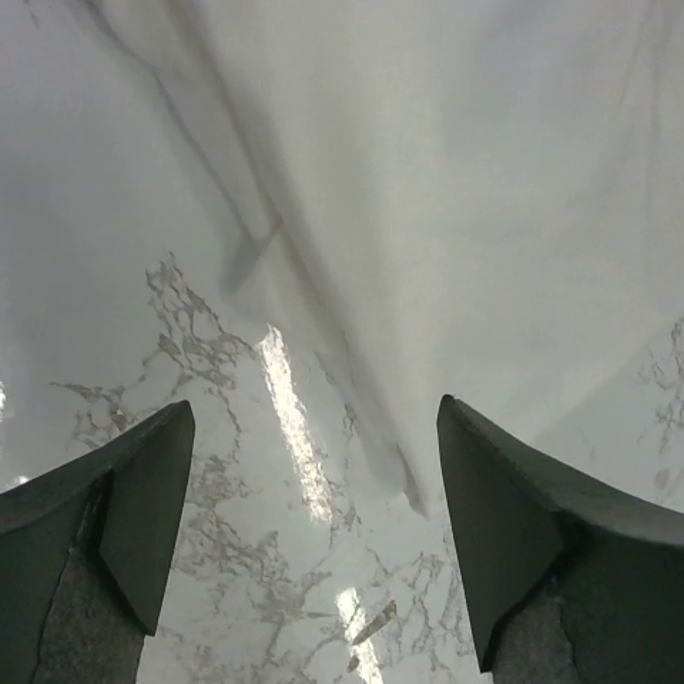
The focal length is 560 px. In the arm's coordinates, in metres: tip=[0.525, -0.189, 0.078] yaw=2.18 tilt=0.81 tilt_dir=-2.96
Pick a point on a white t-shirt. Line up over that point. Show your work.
White t-shirt: at (496, 187)
Spot straight below the gripper: (246, 371)
Offset right in the picture ≈ 0.111 m
Offset up in the picture ≈ 0.070 m
Picture right, in the arm's axes = (cos(yaw), sin(yaw)) = (cos(2.18), sin(2.18)) = (-0.572, 0.820)
Picture up, in the arm's axes = (-sin(yaw), cos(yaw)) = (-0.820, -0.572)
Move = offset right × picture right + offset up × picture up = 0.111 × (-0.572, 0.820) + 0.070 × (-0.820, -0.572) = (-0.121, 0.051) m
New position = tip + move = (0.525, -0.189) + (-0.121, 0.051) = (0.404, -0.138) m
Length of the move = √((-0.121)² + 0.051²) = 0.131 m
Already lined up (within 0.02 m)? 0.131 ≥ 0.02, so no
